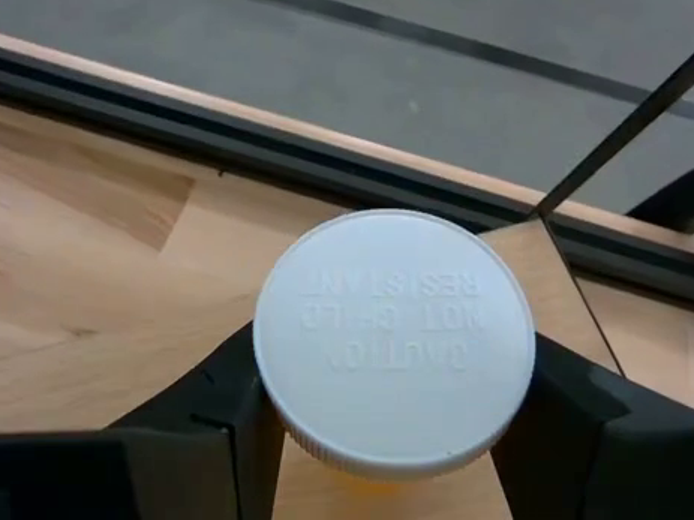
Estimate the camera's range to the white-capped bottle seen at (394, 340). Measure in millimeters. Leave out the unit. 72
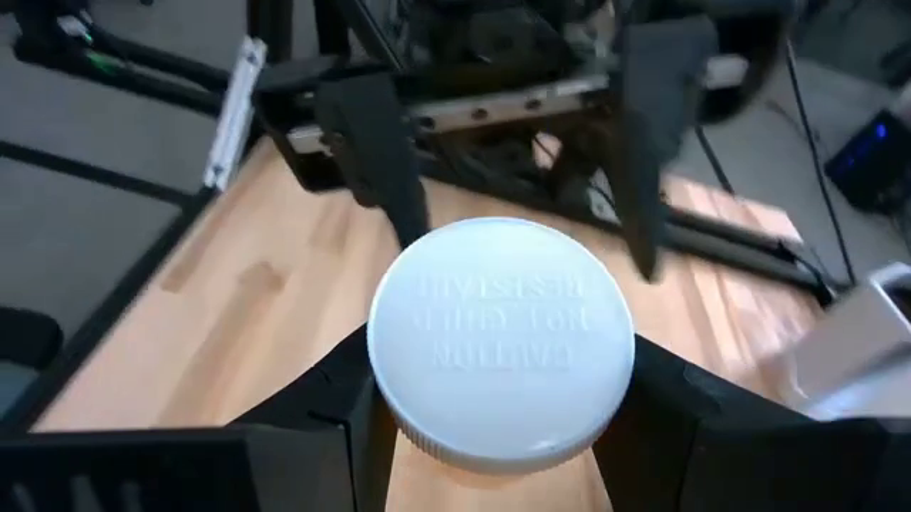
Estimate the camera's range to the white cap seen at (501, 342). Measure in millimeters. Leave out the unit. 70
